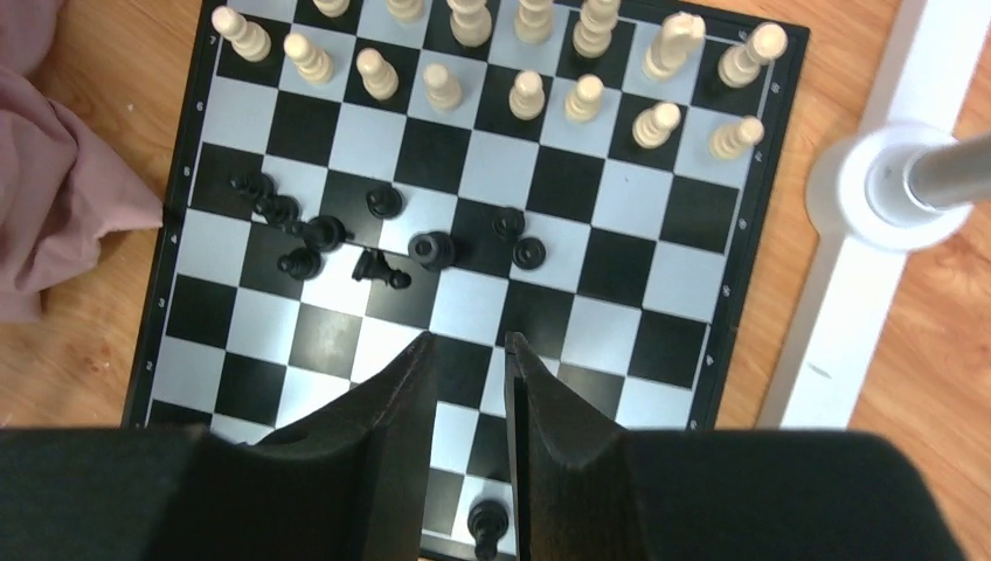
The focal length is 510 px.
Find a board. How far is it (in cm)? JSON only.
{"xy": [260, 341], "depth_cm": 24.2}
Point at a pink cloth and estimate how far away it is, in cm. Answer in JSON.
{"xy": [74, 193], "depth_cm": 23.5}
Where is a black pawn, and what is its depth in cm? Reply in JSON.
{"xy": [486, 514], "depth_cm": 23.3}
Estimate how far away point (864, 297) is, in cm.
22.6
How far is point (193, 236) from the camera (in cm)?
24.2
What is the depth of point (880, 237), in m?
0.218
